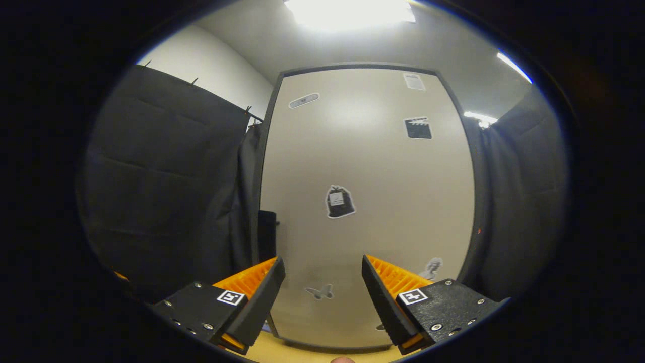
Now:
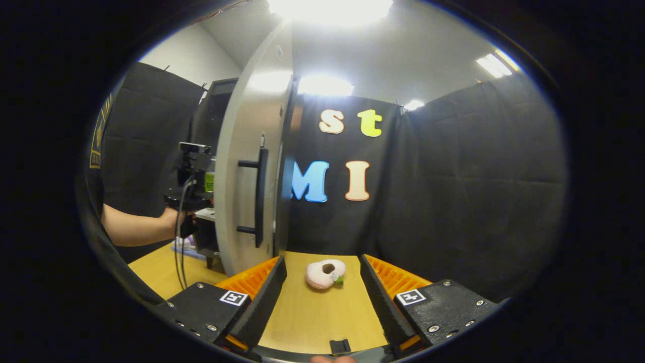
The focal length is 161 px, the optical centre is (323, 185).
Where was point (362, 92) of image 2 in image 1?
hidden
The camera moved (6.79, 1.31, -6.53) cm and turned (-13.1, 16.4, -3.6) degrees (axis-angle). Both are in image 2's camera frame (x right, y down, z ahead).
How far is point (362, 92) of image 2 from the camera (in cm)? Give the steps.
Match in image 1: hidden, so can't triangulate
Estimated depth ≈ 115.4 cm
